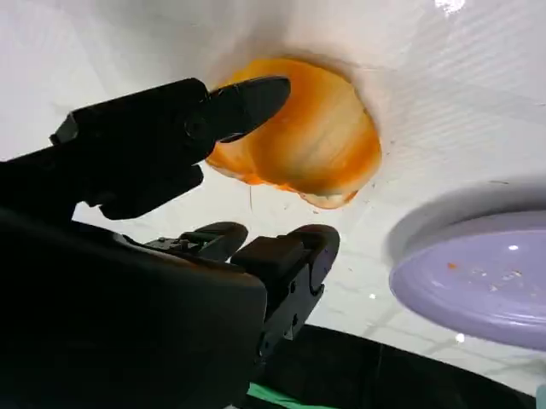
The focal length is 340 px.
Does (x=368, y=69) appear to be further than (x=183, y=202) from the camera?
No

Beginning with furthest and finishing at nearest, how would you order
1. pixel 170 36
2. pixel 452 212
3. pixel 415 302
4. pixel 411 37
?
pixel 415 302
pixel 452 212
pixel 170 36
pixel 411 37

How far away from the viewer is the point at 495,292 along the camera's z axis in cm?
26.4

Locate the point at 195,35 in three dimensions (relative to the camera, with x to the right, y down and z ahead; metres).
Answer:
(-0.038, -0.084, 0.161)

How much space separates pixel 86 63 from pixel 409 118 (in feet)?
0.61

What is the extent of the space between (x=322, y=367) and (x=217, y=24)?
721 mm

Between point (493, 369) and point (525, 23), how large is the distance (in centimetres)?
47.9

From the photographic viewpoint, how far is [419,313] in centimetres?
29.2

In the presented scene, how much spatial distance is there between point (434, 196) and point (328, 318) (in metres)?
0.30

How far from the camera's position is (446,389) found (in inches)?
27.89

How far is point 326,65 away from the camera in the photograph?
15.2 centimetres

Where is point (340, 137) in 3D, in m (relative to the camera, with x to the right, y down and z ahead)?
(0.031, -0.032, 0.152)

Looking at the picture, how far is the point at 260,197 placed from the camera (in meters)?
0.26

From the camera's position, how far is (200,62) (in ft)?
0.57

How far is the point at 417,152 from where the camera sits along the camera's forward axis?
0.18 m

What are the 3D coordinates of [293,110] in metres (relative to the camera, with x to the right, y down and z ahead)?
(0.009, -0.042, 0.145)

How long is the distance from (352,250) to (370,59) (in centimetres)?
17.4

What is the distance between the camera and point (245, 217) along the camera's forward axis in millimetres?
294

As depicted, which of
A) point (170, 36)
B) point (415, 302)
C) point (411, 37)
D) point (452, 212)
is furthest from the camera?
point (415, 302)

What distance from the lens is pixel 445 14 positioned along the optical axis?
121mm

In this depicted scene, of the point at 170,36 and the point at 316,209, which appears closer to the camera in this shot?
the point at 170,36

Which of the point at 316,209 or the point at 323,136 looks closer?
the point at 323,136
